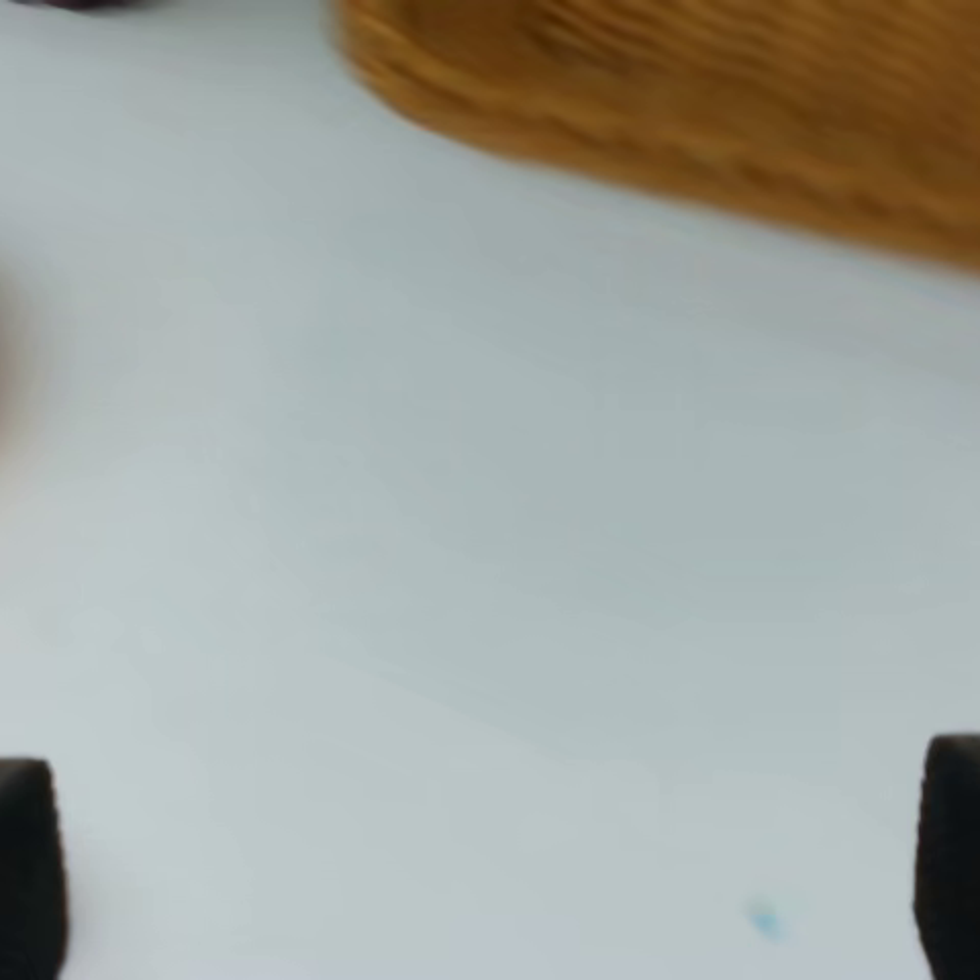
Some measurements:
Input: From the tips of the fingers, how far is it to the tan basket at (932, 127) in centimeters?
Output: around 22.8 cm
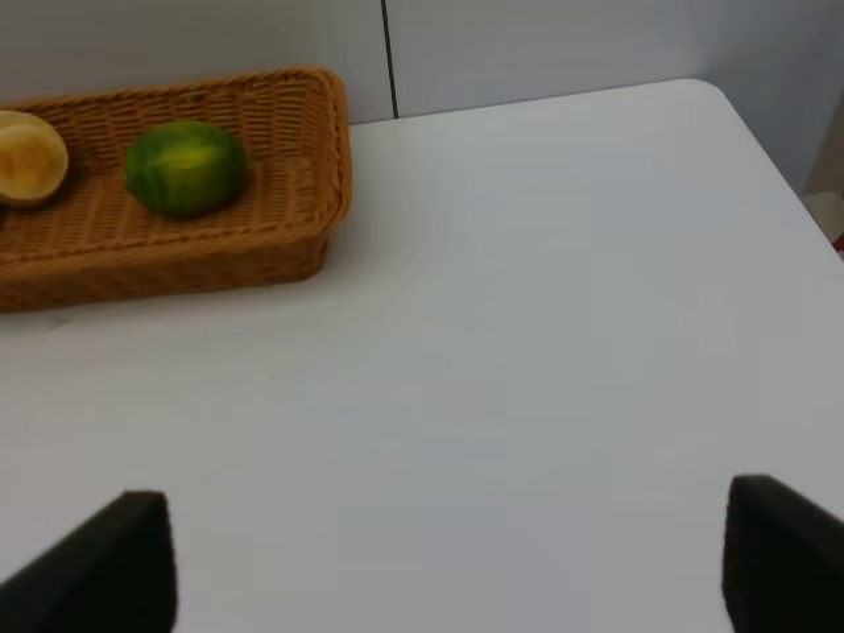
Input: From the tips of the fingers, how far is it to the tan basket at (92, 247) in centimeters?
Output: around 43.5 cm
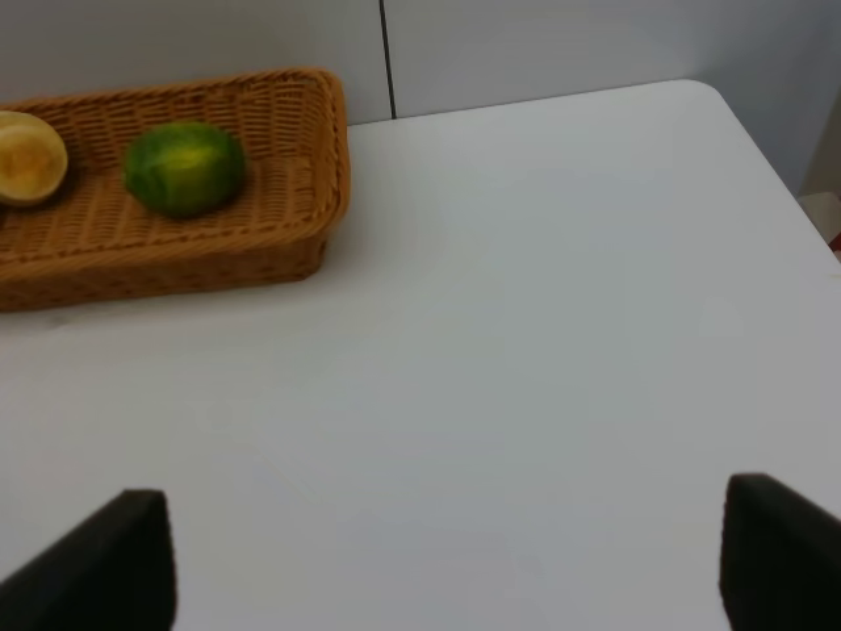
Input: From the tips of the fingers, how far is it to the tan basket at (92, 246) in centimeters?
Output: around 43.5 cm
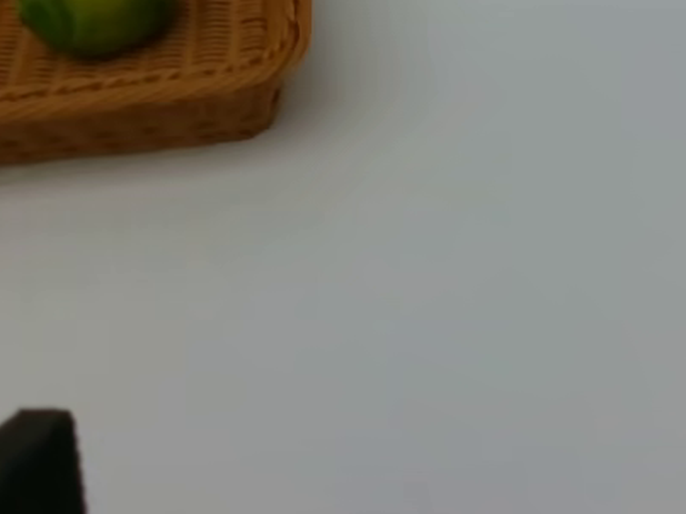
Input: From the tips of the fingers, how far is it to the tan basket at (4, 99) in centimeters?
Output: around 42.7 cm
